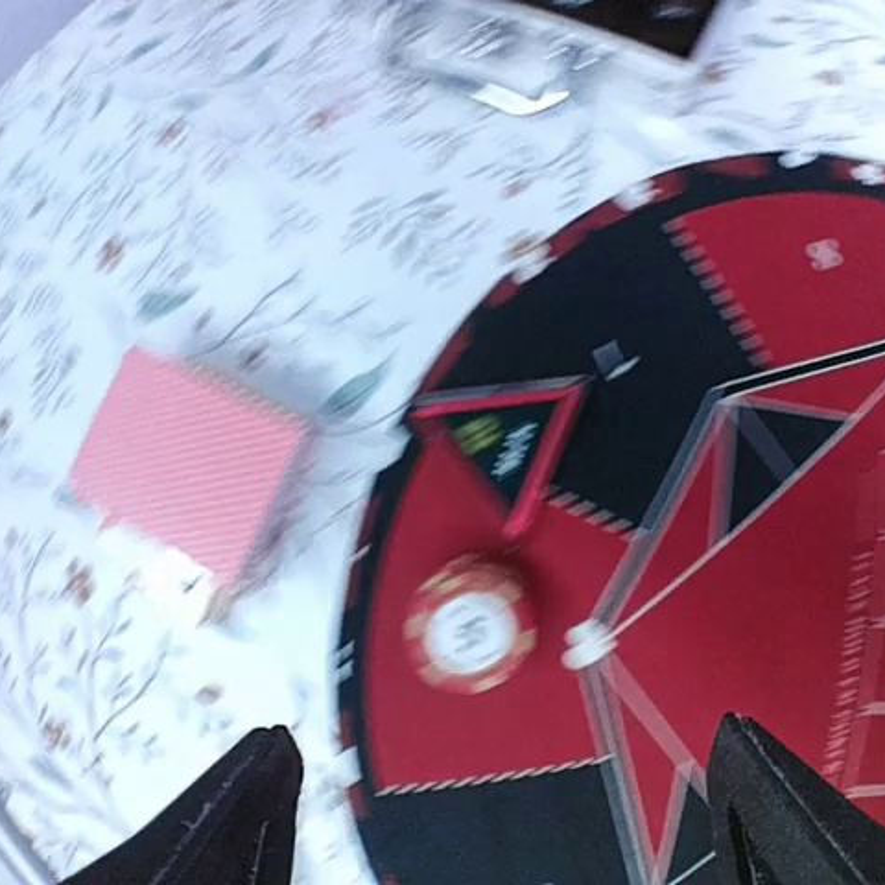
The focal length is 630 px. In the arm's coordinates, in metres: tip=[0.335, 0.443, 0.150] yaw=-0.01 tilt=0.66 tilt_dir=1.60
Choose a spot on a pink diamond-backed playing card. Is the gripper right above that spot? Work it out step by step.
Pink diamond-backed playing card: at (185, 461)
Going straight down, the gripper lands at: (511, 668)
Error right in the image ≈ -0.116 m
Error up in the image ≈ 0.071 m
Image right, in the arm's axes = (cos(yaw), sin(yaw)) = (cos(-0.01), sin(-0.01)) = (1.000, -0.010)
Image up, in the arm's axes = (-sin(yaw), cos(yaw)) = (0.010, 1.000)
Move = error right * image right + error up * image up = -0.116 * (1.000, -0.010) + 0.071 * (0.010, 1.000) = (-0.115, 0.072) m
Goal = tip + move = (0.335, 0.443) + (-0.115, 0.072) = (0.220, 0.515) m
Distance to move = sqrt((-0.115)^2 + 0.072^2) = 0.136 m
Lined up (within 0.02 m)? 0.136 >= 0.02, so no
